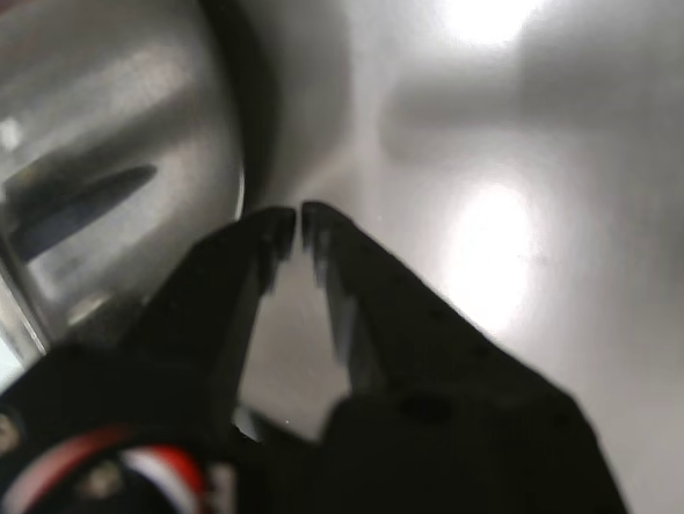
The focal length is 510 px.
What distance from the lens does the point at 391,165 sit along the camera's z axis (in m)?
0.149

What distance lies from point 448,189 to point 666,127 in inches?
2.69

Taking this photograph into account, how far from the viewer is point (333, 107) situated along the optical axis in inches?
5.82

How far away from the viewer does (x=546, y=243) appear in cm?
13.2

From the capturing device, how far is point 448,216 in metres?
0.147

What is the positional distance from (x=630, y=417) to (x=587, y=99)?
0.109 m

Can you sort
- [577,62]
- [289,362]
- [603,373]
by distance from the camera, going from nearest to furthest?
[577,62], [603,373], [289,362]

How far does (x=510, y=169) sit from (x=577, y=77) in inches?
1.33

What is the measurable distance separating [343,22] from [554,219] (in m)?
0.080

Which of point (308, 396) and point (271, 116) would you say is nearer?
point (271, 116)

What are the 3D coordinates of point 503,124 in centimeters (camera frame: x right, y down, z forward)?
(4.2, -3.4, 12.1)

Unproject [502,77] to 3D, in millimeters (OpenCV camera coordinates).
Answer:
(41, -45, 114)

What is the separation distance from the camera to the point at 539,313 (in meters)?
0.145

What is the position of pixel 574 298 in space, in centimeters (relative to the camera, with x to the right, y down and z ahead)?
(6.9, 1.2, 13.5)

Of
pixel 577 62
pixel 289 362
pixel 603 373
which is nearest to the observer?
pixel 577 62

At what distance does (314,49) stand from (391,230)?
2.48 inches

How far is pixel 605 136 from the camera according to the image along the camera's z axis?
0.106 meters

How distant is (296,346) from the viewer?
0.235 m

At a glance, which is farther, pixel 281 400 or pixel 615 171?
pixel 281 400

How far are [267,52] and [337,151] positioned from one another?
3.9 centimetres

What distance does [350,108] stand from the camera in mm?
145

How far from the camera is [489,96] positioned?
0.119 metres
